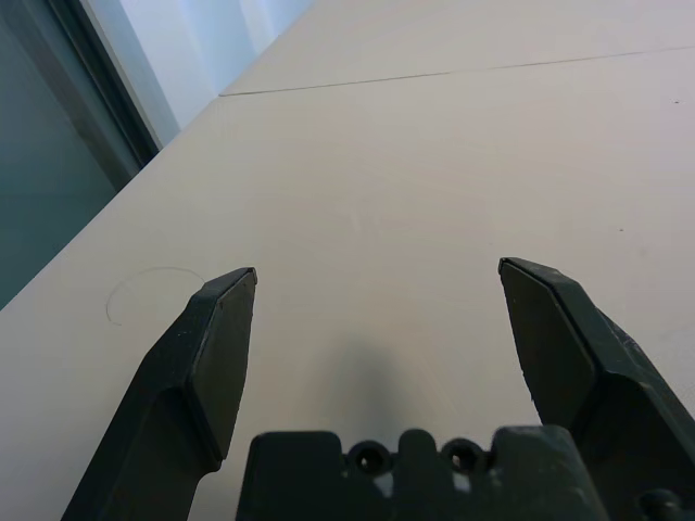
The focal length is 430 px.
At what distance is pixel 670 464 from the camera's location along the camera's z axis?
0.065 metres

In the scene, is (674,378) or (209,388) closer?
(209,388)

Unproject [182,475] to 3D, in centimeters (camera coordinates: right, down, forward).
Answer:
(-3.1, 4.0, 8.0)

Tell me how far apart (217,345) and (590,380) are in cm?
7.3

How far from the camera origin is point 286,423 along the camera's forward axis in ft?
0.563

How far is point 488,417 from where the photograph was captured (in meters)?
0.160

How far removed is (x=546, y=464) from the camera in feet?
0.188

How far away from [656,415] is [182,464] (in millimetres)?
82

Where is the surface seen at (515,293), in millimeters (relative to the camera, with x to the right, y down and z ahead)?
(43, 8, 112)

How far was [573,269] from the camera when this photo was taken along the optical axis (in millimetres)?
209

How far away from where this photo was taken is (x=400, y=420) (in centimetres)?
16.5

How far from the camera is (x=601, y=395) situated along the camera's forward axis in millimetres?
77

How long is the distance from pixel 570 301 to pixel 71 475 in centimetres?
18.9

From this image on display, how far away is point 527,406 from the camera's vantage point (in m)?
0.161

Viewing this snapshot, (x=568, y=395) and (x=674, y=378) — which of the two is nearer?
(x=568, y=395)

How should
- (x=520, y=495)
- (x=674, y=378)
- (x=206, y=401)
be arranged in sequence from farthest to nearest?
(x=674, y=378)
(x=206, y=401)
(x=520, y=495)

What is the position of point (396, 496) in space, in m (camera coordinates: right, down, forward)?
(0.006, 0.030, 0.054)

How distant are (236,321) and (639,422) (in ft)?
0.273

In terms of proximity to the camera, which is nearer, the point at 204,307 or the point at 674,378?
the point at 204,307

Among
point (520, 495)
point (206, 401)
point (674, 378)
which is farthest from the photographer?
point (674, 378)

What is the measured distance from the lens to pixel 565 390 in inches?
3.40

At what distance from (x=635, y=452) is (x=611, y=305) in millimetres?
138
